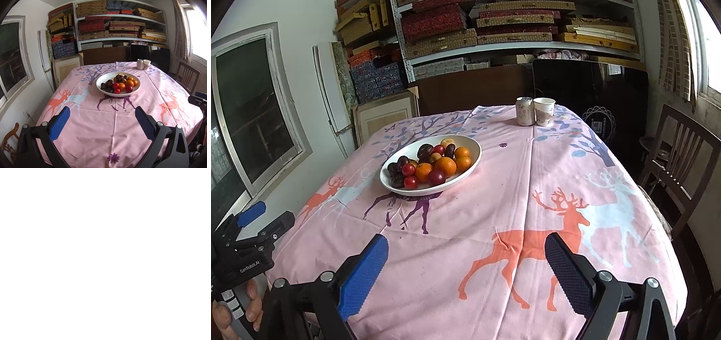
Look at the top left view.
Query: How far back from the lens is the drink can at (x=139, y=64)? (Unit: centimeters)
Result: ~63.6 centimeters.
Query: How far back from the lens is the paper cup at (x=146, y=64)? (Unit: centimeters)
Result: ~61.7 centimeters.
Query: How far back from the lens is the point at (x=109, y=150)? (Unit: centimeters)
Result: ~16.4 centimeters.
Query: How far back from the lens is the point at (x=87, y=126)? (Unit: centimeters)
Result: ~25.5 centimeters.
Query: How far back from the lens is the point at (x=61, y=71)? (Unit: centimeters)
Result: ~137.5 centimeters.
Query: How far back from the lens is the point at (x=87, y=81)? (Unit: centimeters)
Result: ~55.2 centimeters.
